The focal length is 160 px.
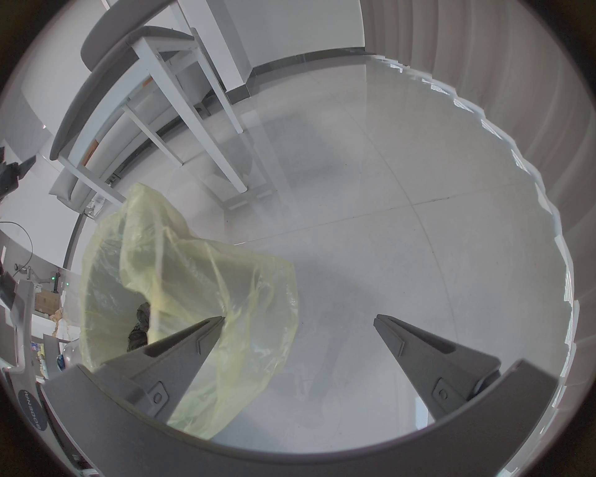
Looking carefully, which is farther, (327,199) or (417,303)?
(327,199)

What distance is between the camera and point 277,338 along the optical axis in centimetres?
25.4

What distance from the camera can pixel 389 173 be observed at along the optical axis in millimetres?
338

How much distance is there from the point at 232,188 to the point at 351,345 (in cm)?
47.7

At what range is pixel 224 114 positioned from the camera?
744mm

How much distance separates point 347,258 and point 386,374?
0.216 m

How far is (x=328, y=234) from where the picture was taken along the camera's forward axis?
1.038 feet

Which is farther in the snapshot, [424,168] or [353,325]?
[424,168]

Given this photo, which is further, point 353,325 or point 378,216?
point 378,216

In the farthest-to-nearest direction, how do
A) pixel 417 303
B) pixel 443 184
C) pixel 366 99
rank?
pixel 366 99
pixel 443 184
pixel 417 303

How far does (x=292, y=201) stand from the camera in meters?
0.369

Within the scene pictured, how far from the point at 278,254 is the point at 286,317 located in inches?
4.87

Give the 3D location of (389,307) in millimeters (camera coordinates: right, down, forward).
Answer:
(154, 116, 239)

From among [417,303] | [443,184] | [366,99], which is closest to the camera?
[417,303]

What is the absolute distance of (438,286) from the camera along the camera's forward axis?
22.6 centimetres

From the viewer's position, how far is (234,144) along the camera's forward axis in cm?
54.7

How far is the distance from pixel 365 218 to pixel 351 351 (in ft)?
0.811

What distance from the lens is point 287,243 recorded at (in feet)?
1.084

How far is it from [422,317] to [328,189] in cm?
31.8

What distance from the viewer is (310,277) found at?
293mm

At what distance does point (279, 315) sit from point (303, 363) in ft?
0.313

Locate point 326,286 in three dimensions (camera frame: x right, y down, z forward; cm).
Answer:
(4.9, 8.3, 28.0)

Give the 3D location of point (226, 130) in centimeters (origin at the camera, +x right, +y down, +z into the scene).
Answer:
(-33.6, -50.5, 62.7)
